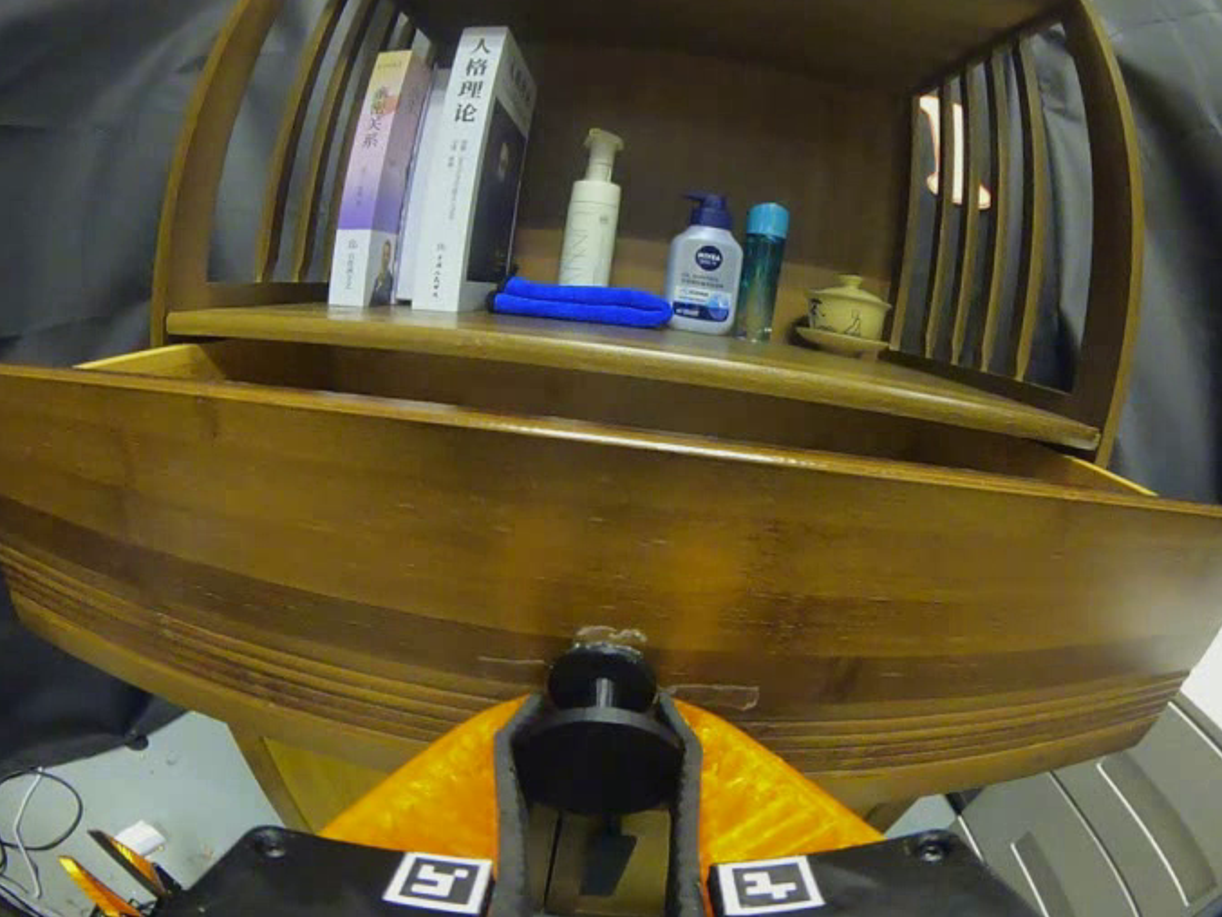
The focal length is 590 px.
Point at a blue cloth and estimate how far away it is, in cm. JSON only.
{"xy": [629, 308], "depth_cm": 42.5}
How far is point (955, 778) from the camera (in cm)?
15.8
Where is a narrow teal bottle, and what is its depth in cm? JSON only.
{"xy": [767, 217], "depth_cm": 44.8}
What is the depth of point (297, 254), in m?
0.373
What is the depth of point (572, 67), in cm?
48.4
